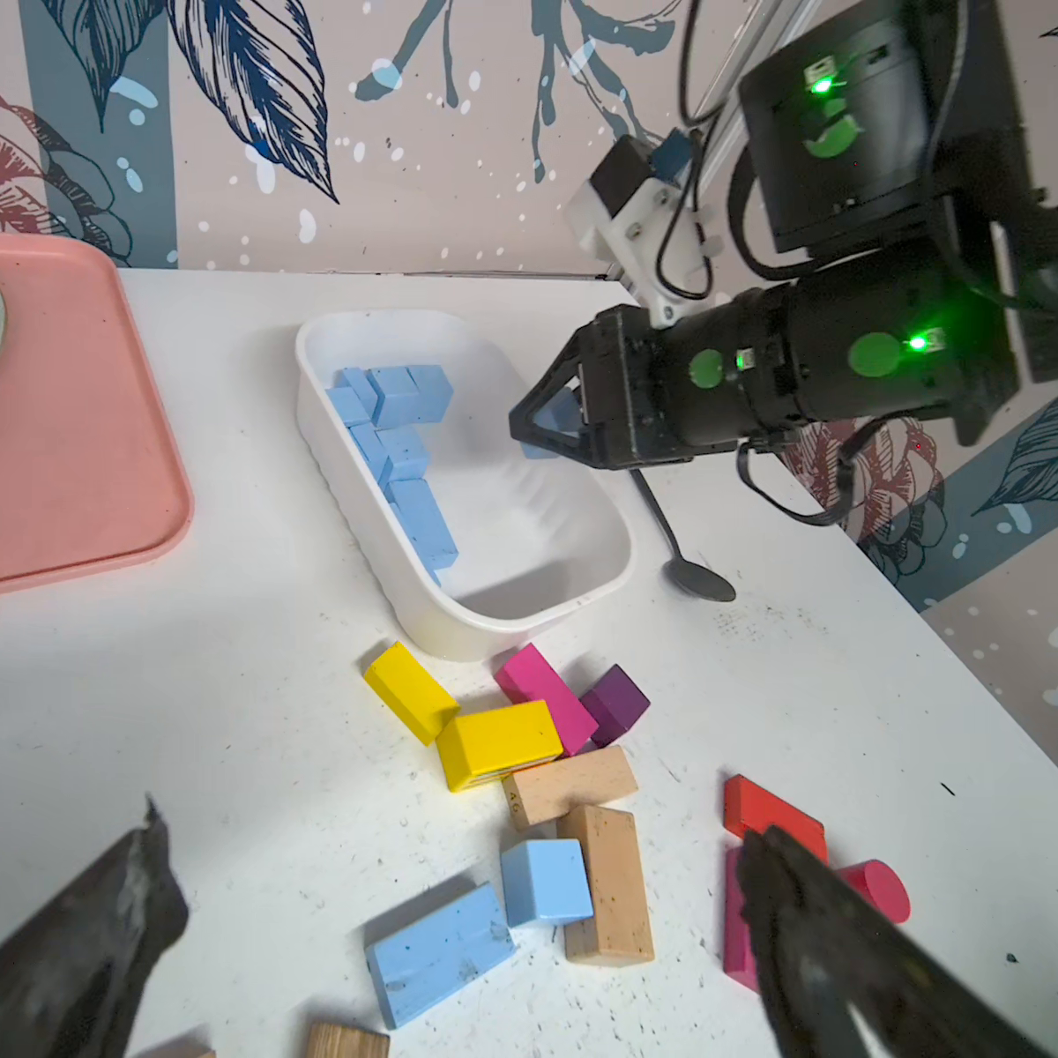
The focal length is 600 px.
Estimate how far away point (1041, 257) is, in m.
0.166
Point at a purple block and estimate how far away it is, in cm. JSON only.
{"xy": [616, 703], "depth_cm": 34.6}
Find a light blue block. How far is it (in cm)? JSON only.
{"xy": [434, 957], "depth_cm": 25.0}
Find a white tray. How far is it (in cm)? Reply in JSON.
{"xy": [540, 531], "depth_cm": 44.3}
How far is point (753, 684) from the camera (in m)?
0.435
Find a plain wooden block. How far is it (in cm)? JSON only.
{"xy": [610, 938], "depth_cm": 26.5}
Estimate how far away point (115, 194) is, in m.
0.445
